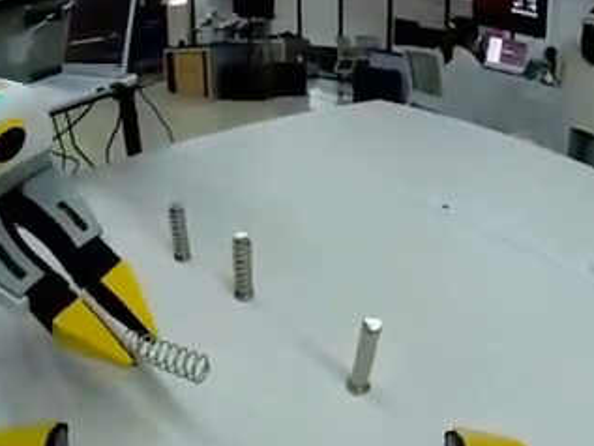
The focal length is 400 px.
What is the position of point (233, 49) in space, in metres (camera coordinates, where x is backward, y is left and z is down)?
(-4.636, 0.745, -2.205)

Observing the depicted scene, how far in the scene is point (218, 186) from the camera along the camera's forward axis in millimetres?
539

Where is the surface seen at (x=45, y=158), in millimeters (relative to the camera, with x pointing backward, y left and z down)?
(-201, 148, -42)

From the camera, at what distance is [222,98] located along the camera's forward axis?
476.8 cm

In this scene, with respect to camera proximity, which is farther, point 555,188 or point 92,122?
point 92,122

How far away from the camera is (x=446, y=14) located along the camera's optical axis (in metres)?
5.053

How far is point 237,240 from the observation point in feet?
0.994

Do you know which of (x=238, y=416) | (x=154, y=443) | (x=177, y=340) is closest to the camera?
(x=154, y=443)

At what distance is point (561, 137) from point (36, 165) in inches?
54.83

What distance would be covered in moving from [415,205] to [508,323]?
0.759ft

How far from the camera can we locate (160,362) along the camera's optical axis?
19.7 centimetres

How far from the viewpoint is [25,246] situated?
18.8cm

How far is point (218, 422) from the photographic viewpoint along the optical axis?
21.8cm

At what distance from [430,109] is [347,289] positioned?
7.301 feet

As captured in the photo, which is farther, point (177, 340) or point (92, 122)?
point (92, 122)

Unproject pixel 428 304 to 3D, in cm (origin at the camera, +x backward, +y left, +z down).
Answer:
(-33.0, -11.6, 6.9)

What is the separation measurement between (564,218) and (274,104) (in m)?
4.406

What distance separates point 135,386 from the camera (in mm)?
236

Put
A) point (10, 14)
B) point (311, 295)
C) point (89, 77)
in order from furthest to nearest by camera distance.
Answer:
point (10, 14) → point (89, 77) → point (311, 295)

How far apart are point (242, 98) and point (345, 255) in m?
4.785

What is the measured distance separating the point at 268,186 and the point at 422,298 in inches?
11.03

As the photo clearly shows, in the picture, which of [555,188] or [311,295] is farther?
[555,188]

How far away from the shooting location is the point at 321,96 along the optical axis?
509.2 centimetres
